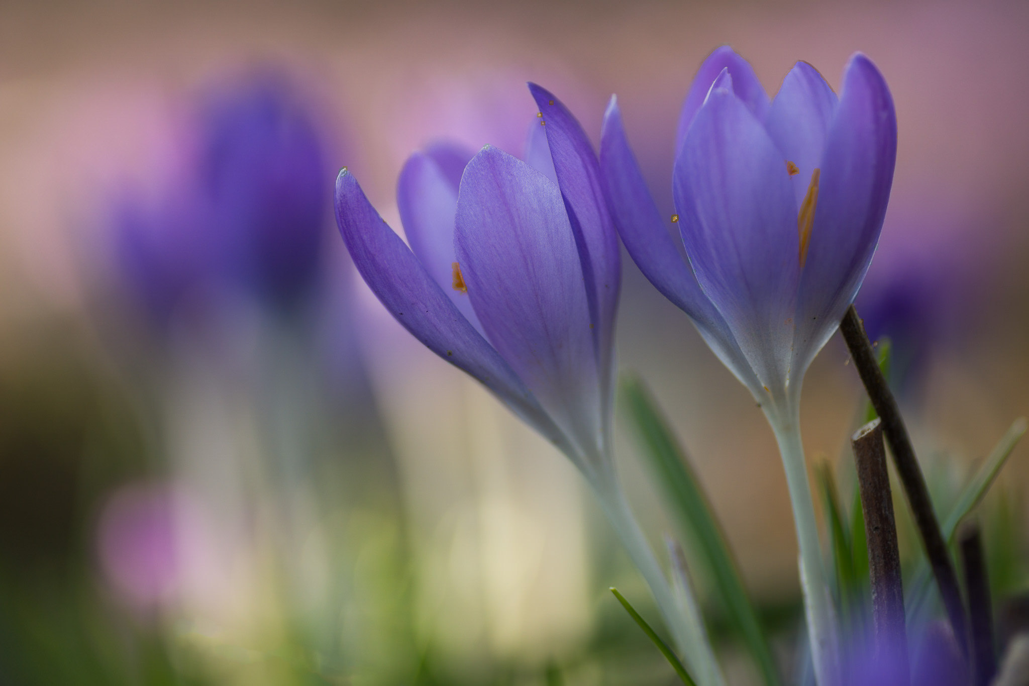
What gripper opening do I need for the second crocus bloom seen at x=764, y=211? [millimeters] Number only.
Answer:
36
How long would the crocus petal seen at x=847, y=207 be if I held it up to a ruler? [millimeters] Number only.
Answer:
34
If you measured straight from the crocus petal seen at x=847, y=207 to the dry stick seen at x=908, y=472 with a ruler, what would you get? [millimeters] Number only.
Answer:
34
